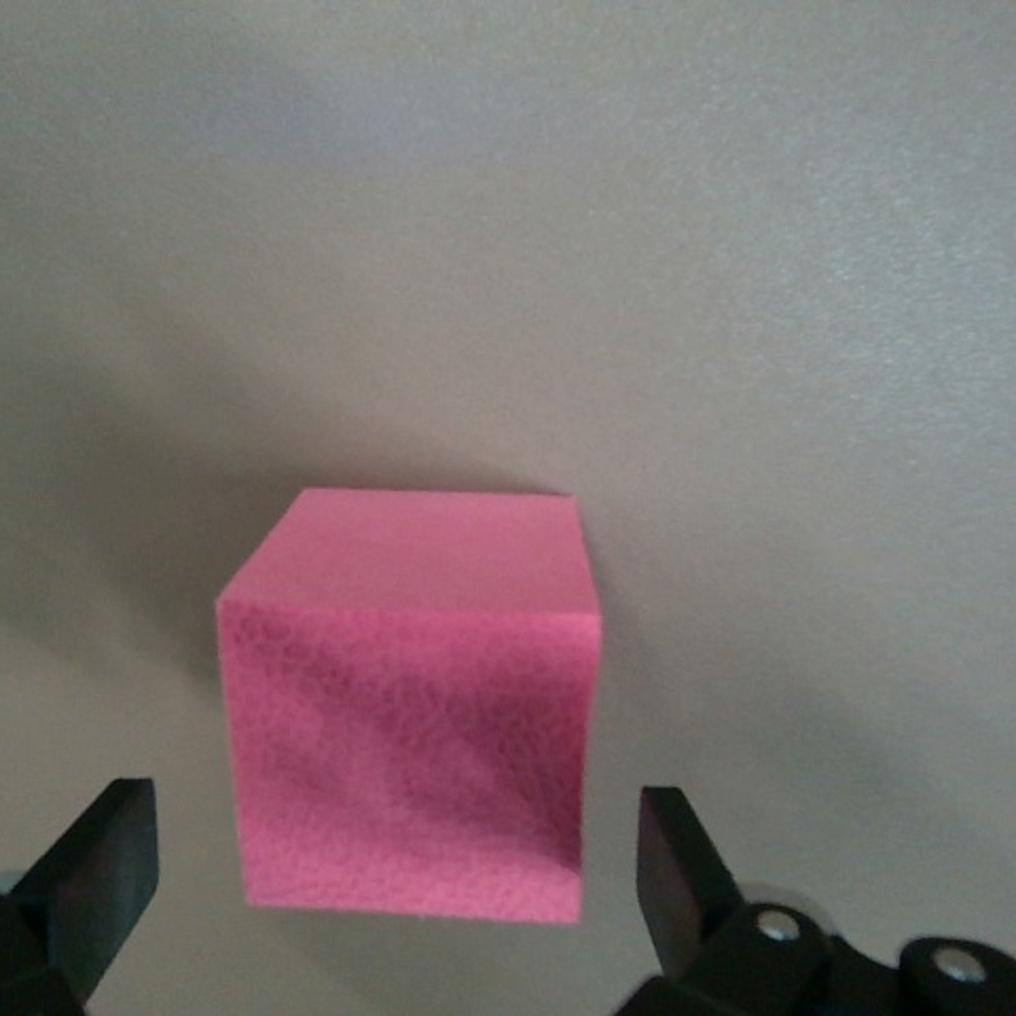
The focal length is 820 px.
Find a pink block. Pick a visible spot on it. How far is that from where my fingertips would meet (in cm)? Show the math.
Where the fingertips would meet: pixel (399, 827), depth ≈ 16.4 cm
Pink block: pixel (409, 633), depth ≈ 12.1 cm
Forward = object depth - fingertip depth = 12.1 - 16.4 = -4.3 cm
Right of the fingertips ≈ 0.4 cm
Down from the fingertips ≈ -4.5 cm
Straight-line distance = √(forward² + right² + down²) = √((-4.3)² + 0.4² + (-4.5)²) = 6.2 cm
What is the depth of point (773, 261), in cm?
15.6
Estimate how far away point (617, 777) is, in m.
0.199
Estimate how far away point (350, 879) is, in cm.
13.6
